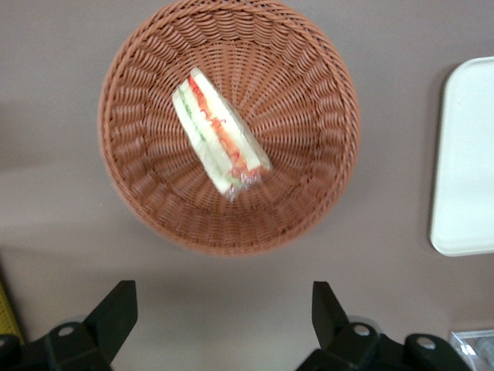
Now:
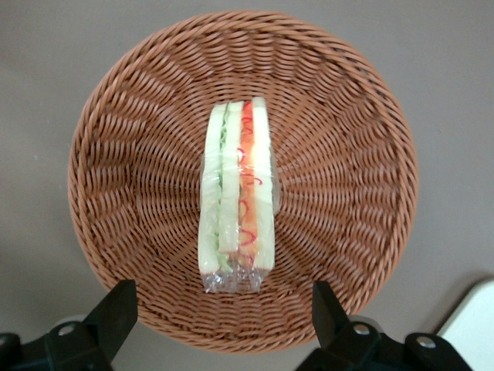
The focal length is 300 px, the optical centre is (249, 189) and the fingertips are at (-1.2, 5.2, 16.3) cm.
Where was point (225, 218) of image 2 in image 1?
[215, 154]
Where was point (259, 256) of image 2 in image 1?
[248, 162]
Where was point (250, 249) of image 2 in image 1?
[241, 162]
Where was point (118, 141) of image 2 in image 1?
[135, 160]
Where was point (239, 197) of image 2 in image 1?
[218, 138]
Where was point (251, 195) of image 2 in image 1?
[223, 132]
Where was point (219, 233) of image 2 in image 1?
[218, 165]
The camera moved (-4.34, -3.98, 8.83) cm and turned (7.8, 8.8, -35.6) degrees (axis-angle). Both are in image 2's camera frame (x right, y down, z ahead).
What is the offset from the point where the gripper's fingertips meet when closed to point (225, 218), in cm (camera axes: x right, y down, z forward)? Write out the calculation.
Match in image 1: (215, 154)
Lens distortion: small
With the camera's turn undone = (215, 154) rotated by (-7.8, -8.8, 35.6) degrees = (186, 165)
Shift in y = 165 - 218 = -53 px
Pixels from centre = 165 - 189 = -24 px
Depth = (focal length × move down - pixels from centre × move ahead) / shift = (300 × (-3.98) - (-24) × 8.83) / (-53) = (-1194 - (-211.92)) / (-53) = -982.08 / (-53) = 18.5 cm
Right of the camera = (x - centre x) × depth / focal length = (225 - 249) × 18.5 / 300 = -1.5 cm
Down from the camera = (y - centre y) × depth / focal length = (218 - 189) × 18.5 / 300 = 1.8 cm
Offset = (right, down, depth) - fingertips = (-1.5, 1.8, 18.5) - (-1.2, 5.2, 16.3) = (-0.3, -3.4, 2.2) cm
Between the fingers? no
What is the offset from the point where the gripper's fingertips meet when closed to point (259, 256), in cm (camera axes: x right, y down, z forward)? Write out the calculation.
Match in image 1: (248, 162)
Lens distortion: small
With the camera's turn undone = (248, 162) rotated by (-7.8, -8.8, 35.6) degrees = (208, 191)
Shift in y = 191 - 256 = -65 px
Pixels from centre = 191 - 189 = 2 px
Depth = (focal length × move down - pixels from centre × move ahead) / shift = (300 × (-3.98) - 2 × 8.83) / (-65) = (-1194 - 17.66) / (-65) = -1211.66 / (-65) = 18.6 cm
Right of the camera = (x - centre x) × depth / focal length = (259 - 249) × 18.6 / 300 = 0.6 cm
Down from the camera = (y - centre y) × depth / focal length = (256 - 189) × 18.6 / 300 = 4.2 cm
Offset = (right, down, depth) - fingertips = (0.6, 4.2, 18.6) - (-1.2, 5.2, 16.3) = (1.8, -1.0, 2.3) cm
Between the fingers? no
